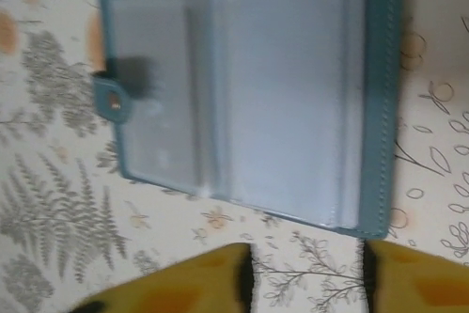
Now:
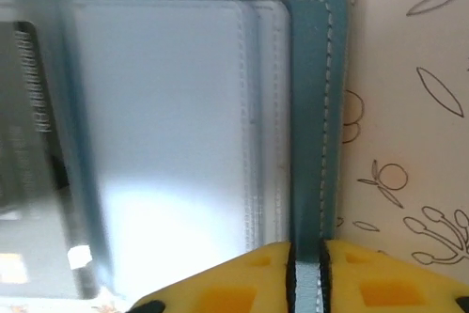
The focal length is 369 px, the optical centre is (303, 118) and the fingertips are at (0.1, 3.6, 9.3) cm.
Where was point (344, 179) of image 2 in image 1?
[408, 95]
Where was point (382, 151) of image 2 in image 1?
[436, 74]
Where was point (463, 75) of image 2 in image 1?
out of view
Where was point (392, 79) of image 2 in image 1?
[445, 25]
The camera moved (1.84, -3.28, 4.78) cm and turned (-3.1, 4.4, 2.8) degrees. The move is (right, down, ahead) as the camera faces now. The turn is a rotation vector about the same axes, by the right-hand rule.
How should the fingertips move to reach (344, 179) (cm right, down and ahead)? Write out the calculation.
Match in image 1: (408, 95)
Lens distortion: small
With the camera's turn undone = (408, 95) rotated by (3.1, -4.4, -2.8) degrees = (377, 71)
Shift in y = 71 - 179 = -108 px
Pixels from centre = 71 - 118 = -47 px
Depth = (focal length · move down - pixels from centre · move ahead) / shift = (369 · (-3.28) - (-47) · 4.78) / (-108) = (-1210.32 - (-224.66)) / (-108) = -985.66 / (-108) = 9.1 cm
Right of the camera = (x - centre x) · depth / focal length = (344 - 303) · 9.1 / 369 = 1.0 cm
Down from the camera = (y - centre y) · depth / focal length = (179 - 118) · 9.1 / 369 = 1.5 cm
Offset = (right, down, depth) - fingertips = (1.0, 1.5, 9.1) - (0.1, 3.6, 9.3) = (0.9, -2.1, -0.2) cm
Between the fingers? no
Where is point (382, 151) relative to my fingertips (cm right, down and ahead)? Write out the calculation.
Match in image 1: (436, 74)
Lens distortion: small
With the camera's turn undone = (436, 74) rotated by (3.1, -4.4, -2.8) degrees = (403, 49)
Shift in y = 49 - 151 = -102 px
Pixels from centre = 49 - 118 = -69 px
Depth = (focal length · move down - pixels from centre · move ahead) / shift = (369 · (-3.28) - (-69) · 4.78) / (-102) = (-1210.32 - (-329.82)) / (-102) = -880.5 / (-102) = 8.6 cm
Right of the camera = (x - centre x) · depth / focal length = (382 - 303) · 8.6 / 369 = 1.8 cm
Down from the camera = (y - centre y) · depth / focal length = (151 - 118) · 8.6 / 369 = 0.8 cm
Offset = (right, down, depth) - fingertips = (1.8, 0.8, 8.6) - (0.1, 3.6, 9.3) = (1.7, -2.8, -0.7) cm
Between the fingers? no
